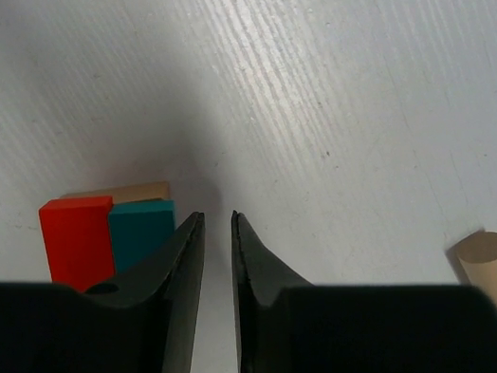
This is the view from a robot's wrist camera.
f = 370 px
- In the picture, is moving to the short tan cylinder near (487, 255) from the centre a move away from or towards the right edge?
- towards
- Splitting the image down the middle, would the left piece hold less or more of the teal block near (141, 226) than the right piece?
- more
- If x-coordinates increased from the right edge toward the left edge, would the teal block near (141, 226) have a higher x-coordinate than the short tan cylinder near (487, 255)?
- yes
